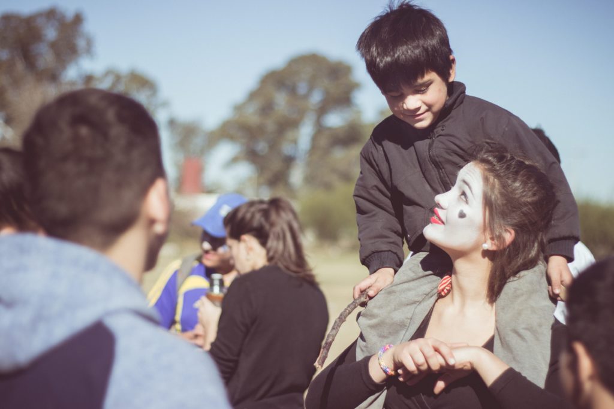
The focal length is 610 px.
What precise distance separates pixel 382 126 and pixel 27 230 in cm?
171

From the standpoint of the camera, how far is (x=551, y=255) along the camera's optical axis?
2.45 metres

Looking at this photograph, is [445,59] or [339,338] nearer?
[445,59]

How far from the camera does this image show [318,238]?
3947 cm

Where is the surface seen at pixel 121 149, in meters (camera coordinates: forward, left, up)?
(1.51, 0.46, 0.14)

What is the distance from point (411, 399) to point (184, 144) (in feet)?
210

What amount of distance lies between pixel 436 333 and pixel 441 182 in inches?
27.5

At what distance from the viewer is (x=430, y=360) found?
217 centimetres

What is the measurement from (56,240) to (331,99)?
50172mm

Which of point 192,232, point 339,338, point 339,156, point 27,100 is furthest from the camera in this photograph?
point 339,156

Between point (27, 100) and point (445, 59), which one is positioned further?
point (27, 100)

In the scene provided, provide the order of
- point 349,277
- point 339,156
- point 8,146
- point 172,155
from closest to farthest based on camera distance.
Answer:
1. point 8,146
2. point 349,277
3. point 339,156
4. point 172,155

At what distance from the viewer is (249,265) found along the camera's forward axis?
13.6ft

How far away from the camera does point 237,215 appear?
13.9 feet

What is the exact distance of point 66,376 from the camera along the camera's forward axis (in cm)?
132

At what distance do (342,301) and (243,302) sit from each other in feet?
36.9

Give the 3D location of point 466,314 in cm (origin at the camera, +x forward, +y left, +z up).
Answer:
(249, -65, -45)

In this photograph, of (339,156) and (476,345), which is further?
(339,156)

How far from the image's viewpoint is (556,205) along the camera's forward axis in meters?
2.51

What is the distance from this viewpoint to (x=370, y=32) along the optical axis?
3.13 m

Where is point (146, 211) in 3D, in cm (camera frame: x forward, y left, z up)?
(159, 42, -2)

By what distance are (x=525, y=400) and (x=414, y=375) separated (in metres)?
0.44

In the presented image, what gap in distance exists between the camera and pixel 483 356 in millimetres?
2166
